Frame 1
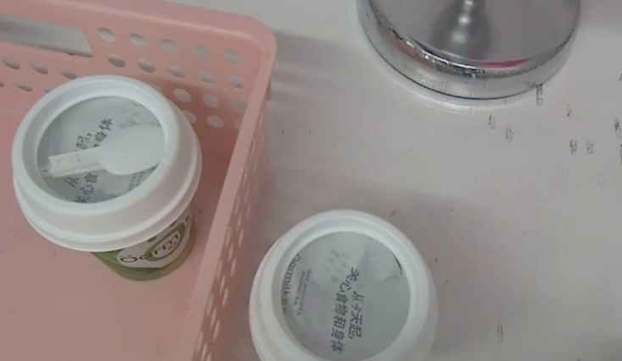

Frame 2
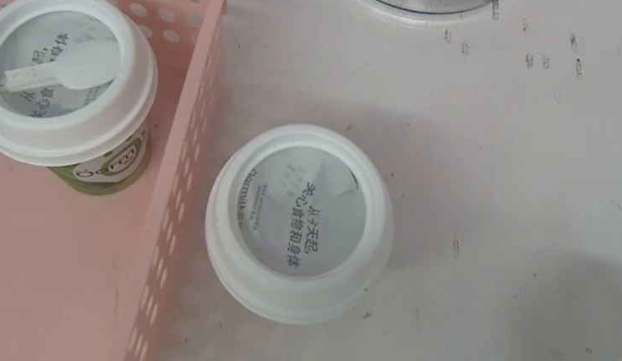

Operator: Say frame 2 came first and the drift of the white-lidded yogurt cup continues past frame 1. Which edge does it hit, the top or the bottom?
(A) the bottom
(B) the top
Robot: (A)
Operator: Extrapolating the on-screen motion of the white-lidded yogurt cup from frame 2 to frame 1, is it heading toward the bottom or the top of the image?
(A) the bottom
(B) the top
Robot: (A)
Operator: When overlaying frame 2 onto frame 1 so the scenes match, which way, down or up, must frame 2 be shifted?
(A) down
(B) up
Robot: (A)
